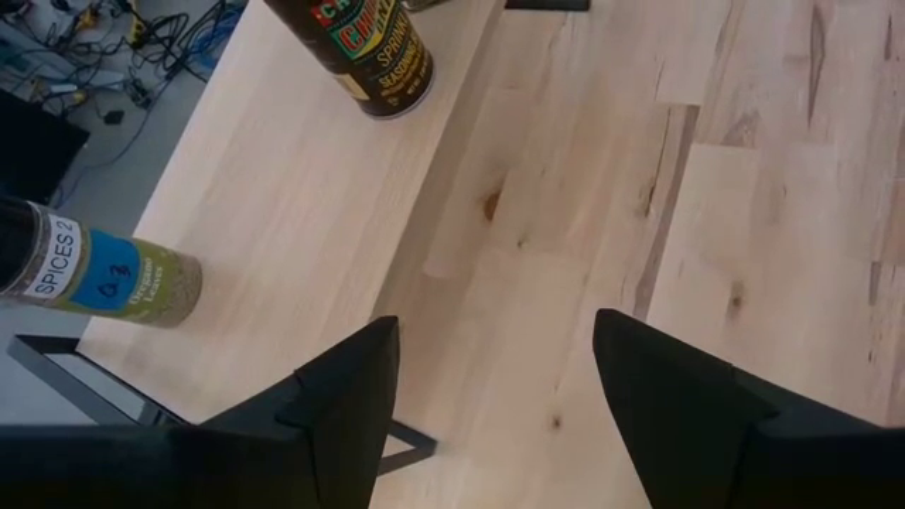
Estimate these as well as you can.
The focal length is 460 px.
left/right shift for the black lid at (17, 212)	7.6 inches left
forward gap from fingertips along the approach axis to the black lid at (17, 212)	3.4 inches
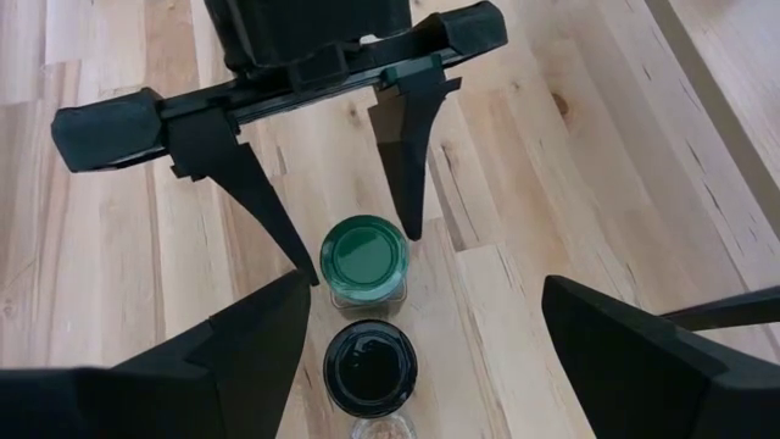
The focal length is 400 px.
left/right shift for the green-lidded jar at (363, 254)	1.0 inches left
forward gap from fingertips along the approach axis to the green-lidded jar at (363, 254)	3.3 inches
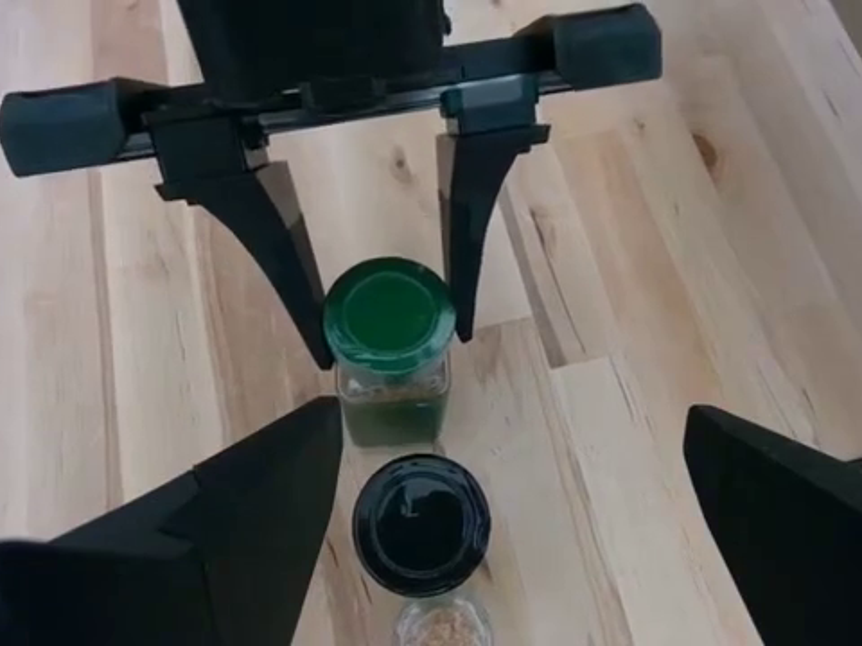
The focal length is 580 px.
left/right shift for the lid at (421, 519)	0.9 inches left
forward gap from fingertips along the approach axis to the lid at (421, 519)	2.2 inches
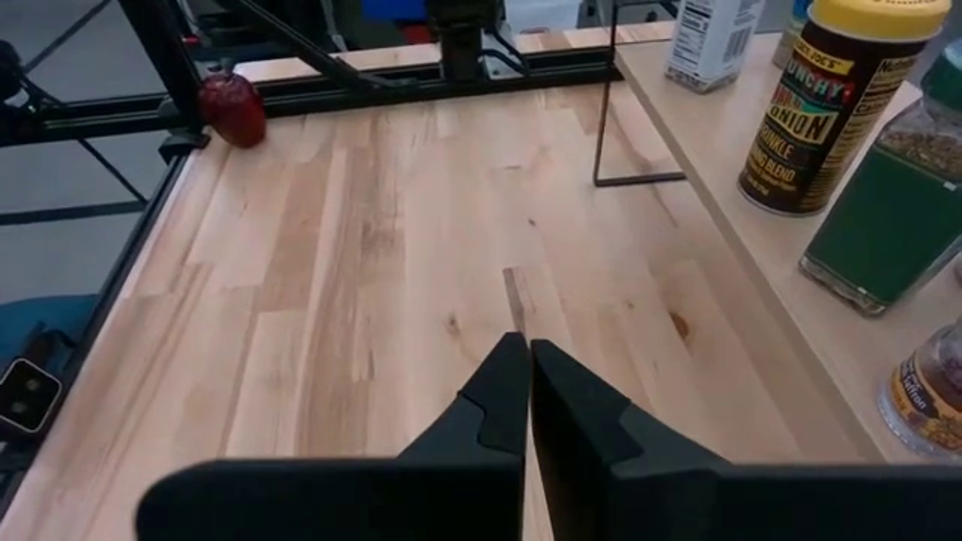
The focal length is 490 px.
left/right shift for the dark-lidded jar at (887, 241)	6.1 inches right
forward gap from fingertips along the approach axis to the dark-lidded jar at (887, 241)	3.8 inches
